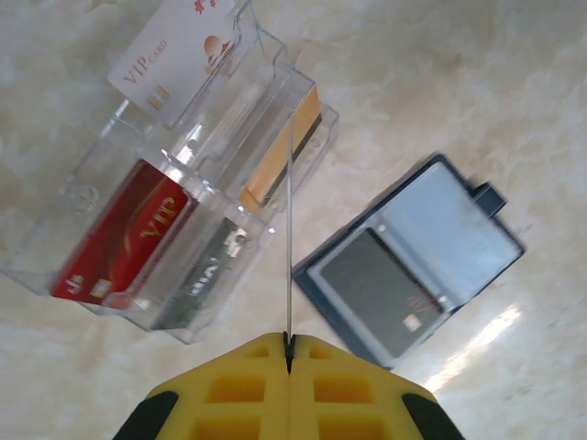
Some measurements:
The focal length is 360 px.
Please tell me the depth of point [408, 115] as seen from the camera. 300 millimetres
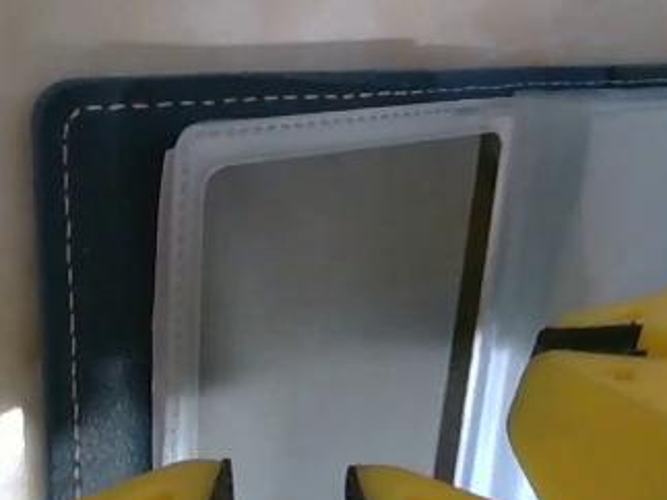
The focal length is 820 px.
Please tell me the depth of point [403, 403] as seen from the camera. 131 millimetres
